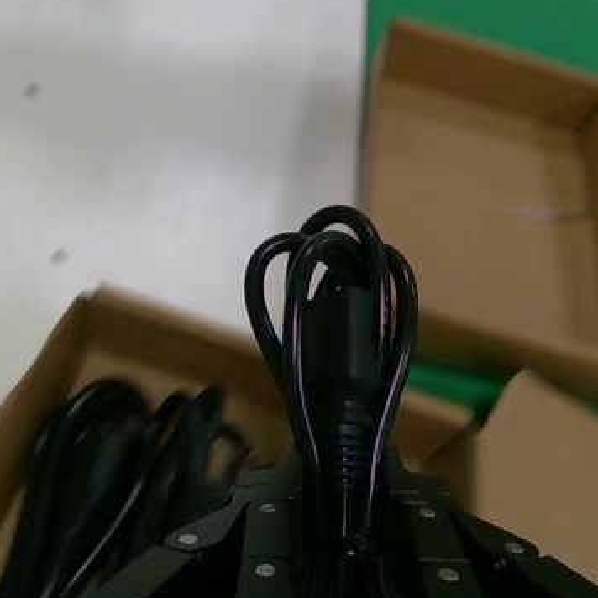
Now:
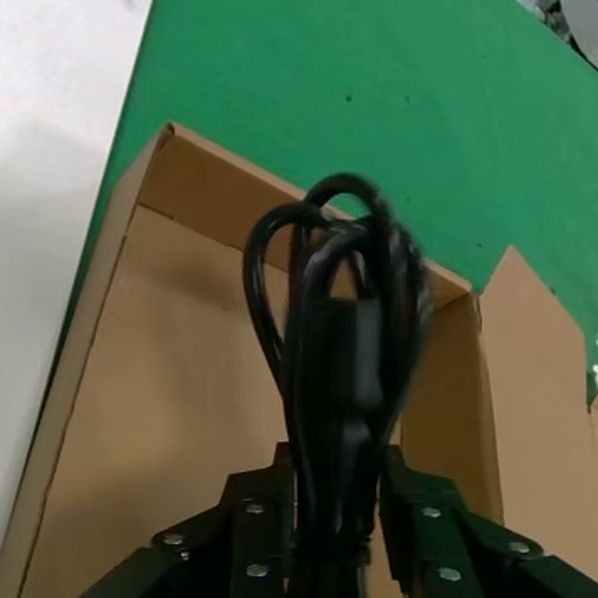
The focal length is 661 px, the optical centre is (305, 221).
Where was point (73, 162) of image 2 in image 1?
[343, 61]
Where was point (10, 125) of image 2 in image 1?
[309, 48]
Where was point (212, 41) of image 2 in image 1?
out of view
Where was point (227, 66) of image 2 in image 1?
[418, 3]
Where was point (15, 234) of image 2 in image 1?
[325, 94]
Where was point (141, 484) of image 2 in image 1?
[416, 197]
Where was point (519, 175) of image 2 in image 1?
out of view
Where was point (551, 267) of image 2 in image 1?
out of view
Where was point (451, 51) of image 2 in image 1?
out of view
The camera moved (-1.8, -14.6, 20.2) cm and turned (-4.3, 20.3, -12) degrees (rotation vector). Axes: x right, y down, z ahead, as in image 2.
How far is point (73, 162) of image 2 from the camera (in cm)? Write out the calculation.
In image 1: (343, 61)
Lens distortion: small
Without the rotation = (343, 61) rotated by (4.3, -20.3, 12) degrees = (144, -13)
Disparity in y = -13 − 162 = -175 px
Pixels from centre = -13 − 221 = -234 px
Depth = (focal length × move down − pixels from centre × move ahead) ÷ disparity = (661 × (-14.6) − (-234) × 20.2) ÷ (-175) = (-9650.6 − (-4726.8)) ÷ (-175) = -4923.8 ÷ (-175) = 28.1 cm
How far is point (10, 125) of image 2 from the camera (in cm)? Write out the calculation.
In image 1: (309, 48)
Lens distortion: small
Without the rotation = (309, 48) rotated by (4.3, -20.3, 12) degrees = (110, -38)
Disparity in y = -38 − 125 = -163 px
Pixels from centre = -38 − 221 = -259 px
Depth = (focal length × move down − pixels from centre × move ahead) ÷ disparity = (661 × (-14.6) − (-259) × 20.2) ÷ (-163) = (-9650.6 − (-5231.8)) ÷ (-163) = -4418.8 ÷ (-163) = 27.1 cm
